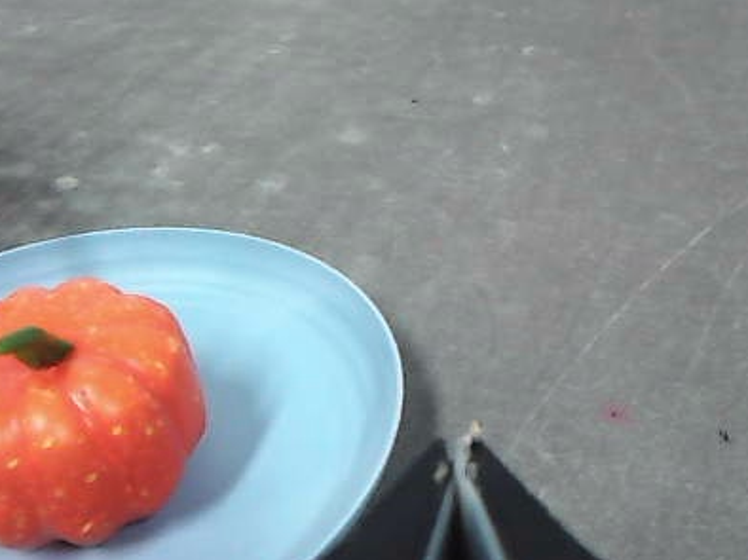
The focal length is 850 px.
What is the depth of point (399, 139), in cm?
46.8
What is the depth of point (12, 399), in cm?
22.6
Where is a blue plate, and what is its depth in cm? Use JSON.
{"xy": [297, 355], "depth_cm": 31.7}
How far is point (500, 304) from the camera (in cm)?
35.1
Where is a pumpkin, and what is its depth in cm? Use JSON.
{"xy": [52, 412], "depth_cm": 22.5}
